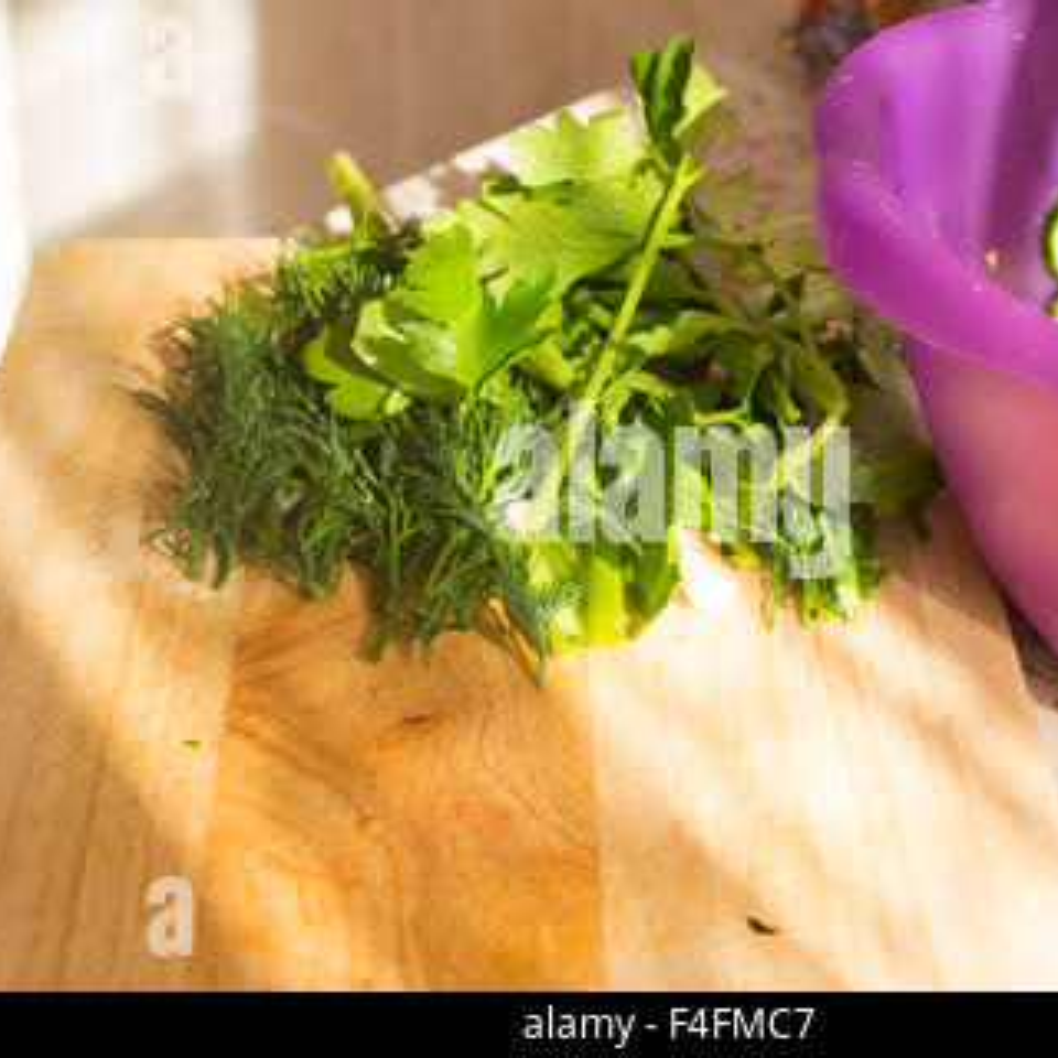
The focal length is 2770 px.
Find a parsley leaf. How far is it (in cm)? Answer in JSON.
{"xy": [451, 322], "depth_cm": 77.1}
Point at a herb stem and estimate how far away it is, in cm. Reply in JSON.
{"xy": [616, 335], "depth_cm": 79.1}
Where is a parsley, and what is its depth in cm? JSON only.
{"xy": [563, 352], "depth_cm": 80.8}
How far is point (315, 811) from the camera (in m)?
0.72
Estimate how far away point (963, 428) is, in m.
0.73
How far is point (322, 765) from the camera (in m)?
0.74
